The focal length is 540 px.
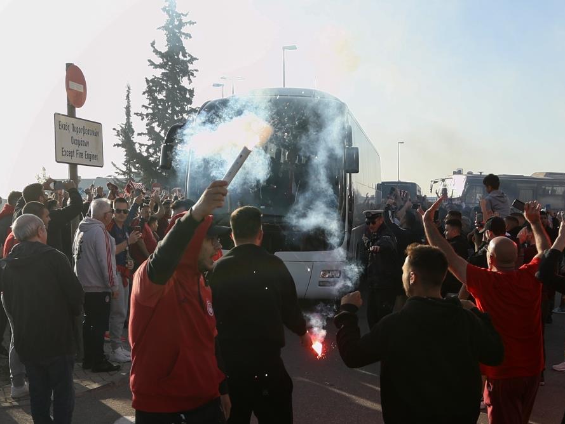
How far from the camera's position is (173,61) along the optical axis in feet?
129

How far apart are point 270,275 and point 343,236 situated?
566cm

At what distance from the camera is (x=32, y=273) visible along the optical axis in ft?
13.7

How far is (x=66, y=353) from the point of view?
4.16m

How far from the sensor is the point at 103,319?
252 inches

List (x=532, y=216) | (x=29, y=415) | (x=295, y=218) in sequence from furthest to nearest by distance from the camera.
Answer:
(x=295, y=218), (x=29, y=415), (x=532, y=216)

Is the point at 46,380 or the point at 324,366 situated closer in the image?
the point at 46,380

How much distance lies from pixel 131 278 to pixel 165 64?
3349 centimetres

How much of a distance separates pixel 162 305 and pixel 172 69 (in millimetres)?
38847

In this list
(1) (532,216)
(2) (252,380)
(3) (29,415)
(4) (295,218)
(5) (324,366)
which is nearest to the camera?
(2) (252,380)

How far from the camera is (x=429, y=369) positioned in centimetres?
257

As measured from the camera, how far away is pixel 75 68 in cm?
714

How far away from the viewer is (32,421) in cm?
505

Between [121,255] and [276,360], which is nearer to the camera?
[276,360]

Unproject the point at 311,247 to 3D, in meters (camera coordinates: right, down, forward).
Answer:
(0.47, 0.58, 8.87)

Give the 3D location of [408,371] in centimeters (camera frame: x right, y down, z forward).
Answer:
(61, 76, 259)

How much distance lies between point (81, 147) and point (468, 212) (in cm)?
1894

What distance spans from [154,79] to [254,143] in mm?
32084

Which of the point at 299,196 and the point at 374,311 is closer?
the point at 374,311

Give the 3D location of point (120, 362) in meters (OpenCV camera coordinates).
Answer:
(-2.04, 1.90, 6.81)

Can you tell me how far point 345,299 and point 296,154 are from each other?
6.34 m

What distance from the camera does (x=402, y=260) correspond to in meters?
8.95

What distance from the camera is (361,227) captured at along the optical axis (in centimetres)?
1189
